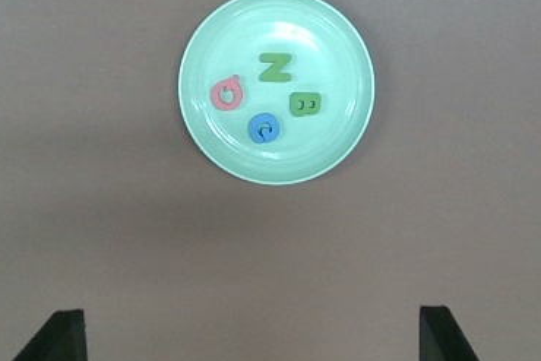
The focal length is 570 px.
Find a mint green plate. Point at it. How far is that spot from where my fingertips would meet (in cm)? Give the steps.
Where the fingertips would meet: pixel (252, 317), depth: about 16.4 cm
Mint green plate: pixel (275, 69), depth: about 59.0 cm
Ahead = object depth - fingertip depth = 59.0 - 16.4 = 42.6 cm
Right of the fingertips: about -0.4 cm
Down from the fingertips: about -10.4 cm
Distance = sqrt(ahead^2 + right^2 + down^2) = sqrt(42.6^2 + (-0.4)^2 + (-10.4)^2) = 43.9 cm
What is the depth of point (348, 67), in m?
0.58
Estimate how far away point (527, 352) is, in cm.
62.9
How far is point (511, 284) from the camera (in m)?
0.62
